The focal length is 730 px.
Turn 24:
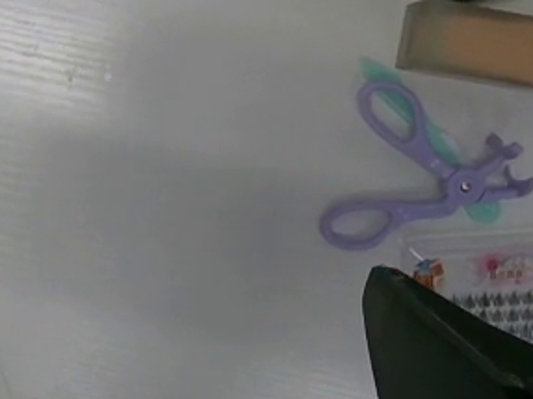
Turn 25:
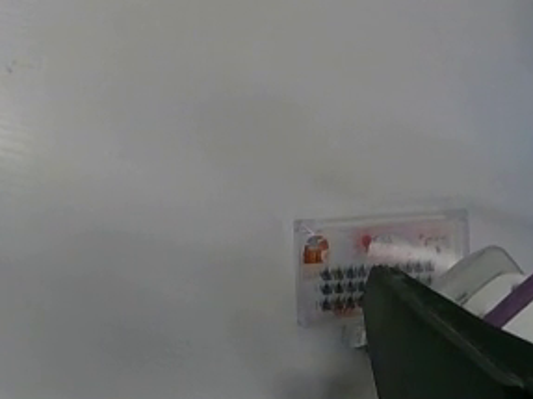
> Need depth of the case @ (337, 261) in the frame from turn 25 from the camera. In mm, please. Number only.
448
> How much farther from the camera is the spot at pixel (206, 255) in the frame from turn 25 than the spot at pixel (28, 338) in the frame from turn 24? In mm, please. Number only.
66
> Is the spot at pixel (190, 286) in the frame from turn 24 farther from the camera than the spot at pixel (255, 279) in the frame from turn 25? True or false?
False.
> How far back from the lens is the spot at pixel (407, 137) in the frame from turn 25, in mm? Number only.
466
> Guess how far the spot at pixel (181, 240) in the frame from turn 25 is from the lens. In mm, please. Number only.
409
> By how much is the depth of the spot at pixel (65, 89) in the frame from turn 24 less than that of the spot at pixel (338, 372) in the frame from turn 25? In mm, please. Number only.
118
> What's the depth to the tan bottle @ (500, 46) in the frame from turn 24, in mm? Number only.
337
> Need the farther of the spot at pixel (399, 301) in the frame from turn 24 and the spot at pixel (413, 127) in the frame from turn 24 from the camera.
spot at pixel (413, 127) in the frame from turn 24
